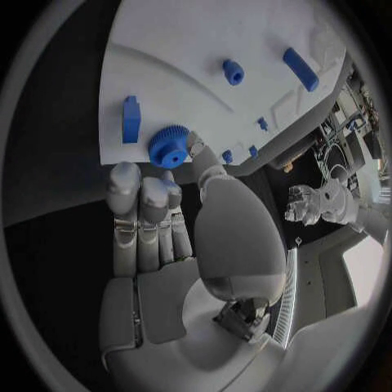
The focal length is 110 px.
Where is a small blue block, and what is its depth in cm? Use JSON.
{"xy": [131, 119], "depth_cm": 5.9}
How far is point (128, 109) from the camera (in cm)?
6.1
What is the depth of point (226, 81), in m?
0.08
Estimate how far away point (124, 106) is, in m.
0.06
